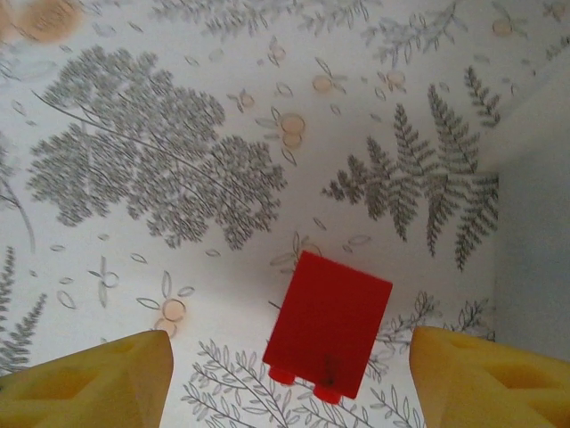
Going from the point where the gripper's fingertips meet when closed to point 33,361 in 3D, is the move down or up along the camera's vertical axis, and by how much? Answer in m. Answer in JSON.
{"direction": "down", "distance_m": 0.027}

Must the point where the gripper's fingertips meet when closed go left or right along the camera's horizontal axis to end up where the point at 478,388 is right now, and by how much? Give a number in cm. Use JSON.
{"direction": "right", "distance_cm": 3.3}

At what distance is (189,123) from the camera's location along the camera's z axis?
0.16m

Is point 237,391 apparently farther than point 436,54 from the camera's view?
No

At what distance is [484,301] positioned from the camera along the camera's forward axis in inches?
5.47

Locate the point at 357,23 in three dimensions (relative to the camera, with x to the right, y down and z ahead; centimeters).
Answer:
(3.4, -9.2, 16.8)

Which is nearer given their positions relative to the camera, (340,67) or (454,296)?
(454,296)

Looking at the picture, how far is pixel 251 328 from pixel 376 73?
12.7 centimetres

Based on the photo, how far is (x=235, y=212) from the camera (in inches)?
6.02

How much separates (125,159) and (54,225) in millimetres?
43

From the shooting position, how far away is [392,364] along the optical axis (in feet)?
0.45

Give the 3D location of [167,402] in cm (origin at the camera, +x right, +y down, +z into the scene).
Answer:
(-4.8, 7.6, 13.9)

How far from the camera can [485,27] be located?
16.3cm

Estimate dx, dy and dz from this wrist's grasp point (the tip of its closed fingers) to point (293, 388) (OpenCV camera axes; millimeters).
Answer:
(1, 34, 44)

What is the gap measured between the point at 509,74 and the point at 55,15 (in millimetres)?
227

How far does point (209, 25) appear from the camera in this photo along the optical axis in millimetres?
172

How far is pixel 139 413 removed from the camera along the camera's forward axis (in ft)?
0.24

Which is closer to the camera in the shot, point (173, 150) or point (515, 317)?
point (515, 317)

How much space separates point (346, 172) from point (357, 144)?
1.4 centimetres

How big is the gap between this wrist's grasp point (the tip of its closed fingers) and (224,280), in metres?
0.06

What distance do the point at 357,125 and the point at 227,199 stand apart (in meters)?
0.07

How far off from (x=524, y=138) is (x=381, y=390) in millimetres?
123

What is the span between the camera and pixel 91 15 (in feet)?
0.58

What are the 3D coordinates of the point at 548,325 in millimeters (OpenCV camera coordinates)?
(103, 44, 135)

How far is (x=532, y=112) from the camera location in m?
0.15
